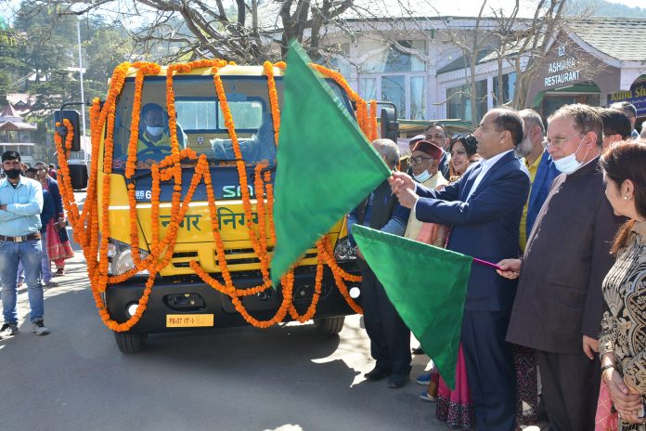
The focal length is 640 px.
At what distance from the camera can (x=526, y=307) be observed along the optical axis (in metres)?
3.36

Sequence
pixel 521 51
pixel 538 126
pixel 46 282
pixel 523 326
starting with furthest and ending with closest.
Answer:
pixel 521 51 → pixel 46 282 → pixel 538 126 → pixel 523 326

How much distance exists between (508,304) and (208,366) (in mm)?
2787

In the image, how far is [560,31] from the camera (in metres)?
14.9

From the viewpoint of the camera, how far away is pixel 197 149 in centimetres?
550

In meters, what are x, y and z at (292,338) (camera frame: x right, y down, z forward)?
(-0.30, 1.20, 6.27)

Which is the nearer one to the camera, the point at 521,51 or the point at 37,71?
the point at 521,51

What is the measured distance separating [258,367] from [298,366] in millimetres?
341

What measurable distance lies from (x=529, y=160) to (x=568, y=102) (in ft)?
45.9

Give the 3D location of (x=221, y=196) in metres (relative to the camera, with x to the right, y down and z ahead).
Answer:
(-0.82, -0.15, 5.17)

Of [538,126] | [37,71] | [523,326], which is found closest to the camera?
[523,326]

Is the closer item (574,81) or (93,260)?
(93,260)

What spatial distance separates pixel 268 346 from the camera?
238 inches

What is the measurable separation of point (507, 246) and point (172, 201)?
2.60 metres

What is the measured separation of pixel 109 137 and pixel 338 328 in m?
2.75

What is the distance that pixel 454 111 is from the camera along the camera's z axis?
23.0 metres

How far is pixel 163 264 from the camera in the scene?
16.1 ft

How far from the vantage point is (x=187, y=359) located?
18.7 feet

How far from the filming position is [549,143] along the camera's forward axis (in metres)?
3.38

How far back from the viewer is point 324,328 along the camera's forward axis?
6293mm

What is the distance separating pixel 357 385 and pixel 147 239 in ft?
6.52

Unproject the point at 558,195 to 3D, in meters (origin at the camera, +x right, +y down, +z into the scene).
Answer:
(1.21, -0.10, 3.30)

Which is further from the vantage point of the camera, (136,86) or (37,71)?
(37,71)
